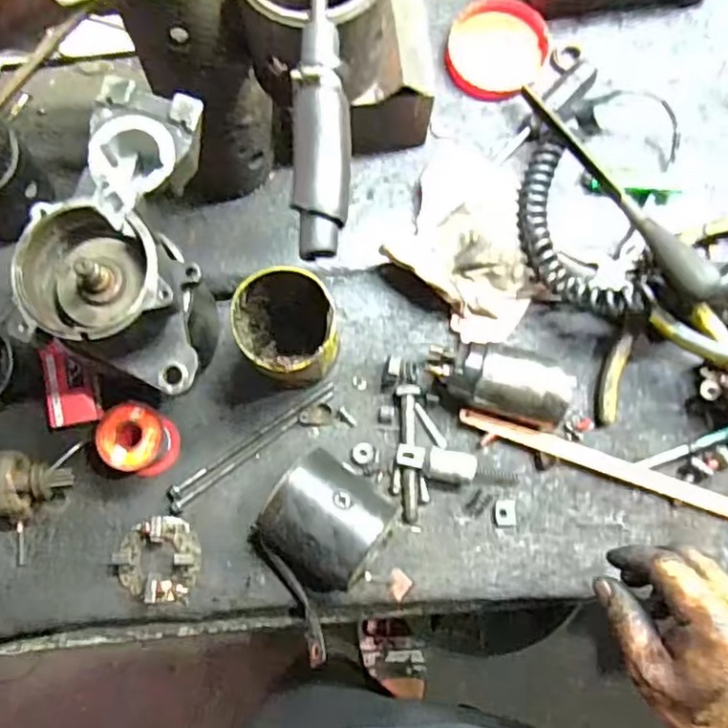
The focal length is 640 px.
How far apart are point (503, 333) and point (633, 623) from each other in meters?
0.25

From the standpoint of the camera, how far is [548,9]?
60.2 centimetres

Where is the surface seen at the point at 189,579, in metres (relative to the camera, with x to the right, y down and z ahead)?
(-0.142, 0.175, 0.504)

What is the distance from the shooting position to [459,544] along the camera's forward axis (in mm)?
523

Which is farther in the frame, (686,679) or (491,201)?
(491,201)

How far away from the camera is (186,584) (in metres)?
0.50

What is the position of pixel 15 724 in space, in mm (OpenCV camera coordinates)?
(-601, 623, 1037)

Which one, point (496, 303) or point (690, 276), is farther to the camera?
point (496, 303)

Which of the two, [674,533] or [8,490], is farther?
[674,533]

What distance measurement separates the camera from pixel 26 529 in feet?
1.66

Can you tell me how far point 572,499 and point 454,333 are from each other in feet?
0.55

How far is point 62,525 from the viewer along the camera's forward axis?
51.3 centimetres

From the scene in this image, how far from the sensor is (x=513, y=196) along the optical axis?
1.897ft

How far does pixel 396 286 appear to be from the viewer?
0.57m

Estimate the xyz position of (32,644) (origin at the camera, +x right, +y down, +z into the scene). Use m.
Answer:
(-0.273, 0.231, 0.500)

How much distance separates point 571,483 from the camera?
0.54m

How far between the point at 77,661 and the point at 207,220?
902 mm

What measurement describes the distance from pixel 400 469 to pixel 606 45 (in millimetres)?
425

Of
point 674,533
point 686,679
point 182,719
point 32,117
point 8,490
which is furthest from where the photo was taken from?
point 182,719

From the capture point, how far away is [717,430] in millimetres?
540

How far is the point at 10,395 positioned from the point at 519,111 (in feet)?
1.68

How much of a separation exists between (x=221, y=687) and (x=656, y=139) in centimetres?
107.8

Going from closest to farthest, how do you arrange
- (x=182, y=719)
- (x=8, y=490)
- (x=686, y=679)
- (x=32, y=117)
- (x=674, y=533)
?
1. (x=686, y=679)
2. (x=8, y=490)
3. (x=674, y=533)
4. (x=32, y=117)
5. (x=182, y=719)
